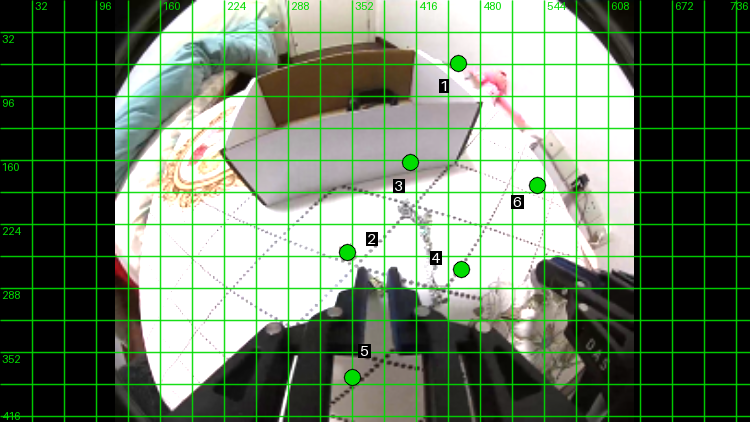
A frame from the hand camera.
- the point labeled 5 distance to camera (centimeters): 10.0
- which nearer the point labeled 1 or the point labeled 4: point labeled 4
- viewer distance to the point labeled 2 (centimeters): 13.5
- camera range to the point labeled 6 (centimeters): 16.4
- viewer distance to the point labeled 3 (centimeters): 15.3
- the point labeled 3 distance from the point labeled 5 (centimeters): 16.4
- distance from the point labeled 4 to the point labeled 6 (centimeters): 14.3
